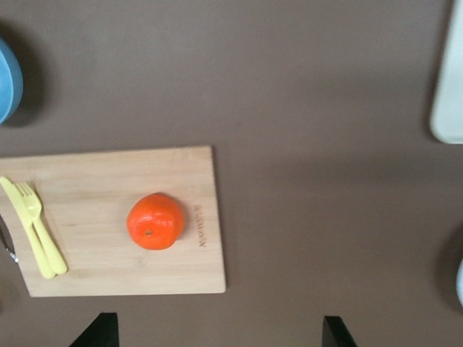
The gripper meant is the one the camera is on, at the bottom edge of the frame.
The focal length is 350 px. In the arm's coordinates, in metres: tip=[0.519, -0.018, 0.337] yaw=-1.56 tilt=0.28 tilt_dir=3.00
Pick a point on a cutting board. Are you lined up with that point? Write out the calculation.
Cutting board: pixel (90, 190)
Going straight down, the gripper lands at: (245, 161)
Error right in the picture ~ -0.224 m
Error up in the picture ~ -0.041 m
Picture right, in the arm's axes = (cos(yaw), sin(yaw)) = (cos(-1.56), sin(-1.56)) = (0.011, -1.000)
Picture up, in the arm's axes = (-sin(yaw), cos(yaw)) = (1.000, 0.011)
Move = error right * picture right + error up * picture up = -0.224 * (0.011, -1.000) + (-0.041) * (1.000, 0.011) = (-0.043, 0.224) m
New position = tip + move = (0.519, -0.018) + (-0.043, 0.224) = (0.476, 0.206) m
Length of the move = sqrt((-0.043)**2 + 0.224**2) = 0.228 m
Lined up (within 0.02 m)? 0.228 >= 0.02, so no
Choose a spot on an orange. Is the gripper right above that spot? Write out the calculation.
Orange: pixel (155, 220)
Going straight down, the gripper lands at: (245, 161)
Error right in the picture ~ -0.116 m
Error up in the picture ~ -0.063 m
Picture right, in the arm's axes = (cos(yaw), sin(yaw)) = (cos(-1.56), sin(-1.56)) = (0.011, -1.000)
Picture up, in the arm's axes = (-sin(yaw), cos(yaw)) = (1.000, 0.011)
Move = error right * picture right + error up * picture up = -0.116 * (0.011, -1.000) + (-0.063) * (1.000, 0.011) = (-0.064, 0.115) m
New position = tip + move = (0.519, -0.018) + (-0.064, 0.115) = (0.455, 0.097) m
Length of the move = sqrt((-0.064)**2 + 0.115**2) = 0.132 m
Lined up (within 0.02 m)? 0.132 >= 0.02, so no
